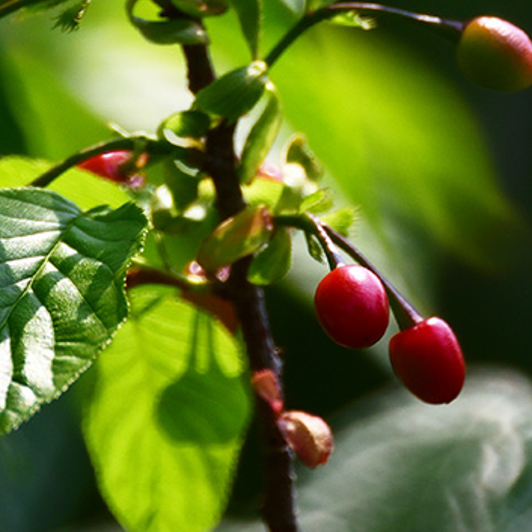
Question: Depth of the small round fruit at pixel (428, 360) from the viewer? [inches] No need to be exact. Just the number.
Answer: 8

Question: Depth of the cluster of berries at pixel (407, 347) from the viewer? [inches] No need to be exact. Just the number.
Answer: 9

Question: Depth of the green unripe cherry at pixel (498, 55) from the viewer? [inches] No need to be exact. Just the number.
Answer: 9

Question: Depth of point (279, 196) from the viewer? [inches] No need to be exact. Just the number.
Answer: 9

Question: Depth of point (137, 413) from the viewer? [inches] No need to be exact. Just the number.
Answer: 10

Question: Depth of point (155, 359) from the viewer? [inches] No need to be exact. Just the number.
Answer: 10

